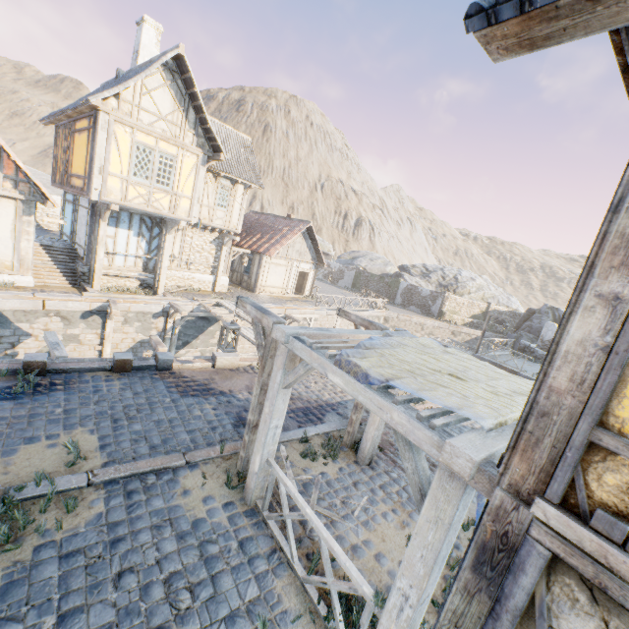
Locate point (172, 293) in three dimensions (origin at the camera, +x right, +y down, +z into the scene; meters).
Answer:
(-7.77, -1.16, 17.20)

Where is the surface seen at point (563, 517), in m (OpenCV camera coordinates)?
(1.50, 1.22, 1.90)

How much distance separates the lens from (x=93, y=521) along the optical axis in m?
4.27

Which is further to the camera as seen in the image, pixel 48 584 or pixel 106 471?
pixel 106 471

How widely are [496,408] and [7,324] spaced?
1495 cm

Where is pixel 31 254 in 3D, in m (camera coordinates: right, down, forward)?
(-11.17, -2.39, 12.43)

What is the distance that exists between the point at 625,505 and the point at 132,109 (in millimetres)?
15593

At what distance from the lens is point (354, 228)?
2840 inches

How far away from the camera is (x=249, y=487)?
5.16 m

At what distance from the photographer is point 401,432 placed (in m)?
2.99

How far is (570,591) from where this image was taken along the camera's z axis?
187cm

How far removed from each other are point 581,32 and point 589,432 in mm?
2351

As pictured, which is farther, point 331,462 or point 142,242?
point 142,242

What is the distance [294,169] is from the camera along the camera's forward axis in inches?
3108

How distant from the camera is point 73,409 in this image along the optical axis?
6.31 metres

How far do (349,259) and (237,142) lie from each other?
30.4 metres

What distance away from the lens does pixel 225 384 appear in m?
8.83

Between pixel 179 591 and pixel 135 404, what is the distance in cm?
421

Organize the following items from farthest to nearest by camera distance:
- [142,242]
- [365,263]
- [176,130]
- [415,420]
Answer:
[365,263], [142,242], [176,130], [415,420]

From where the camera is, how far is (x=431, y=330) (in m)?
32.2

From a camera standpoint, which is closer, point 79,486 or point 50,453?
point 79,486

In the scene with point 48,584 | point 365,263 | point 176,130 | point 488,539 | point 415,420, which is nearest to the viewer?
point 488,539

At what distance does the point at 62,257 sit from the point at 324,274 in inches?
1332
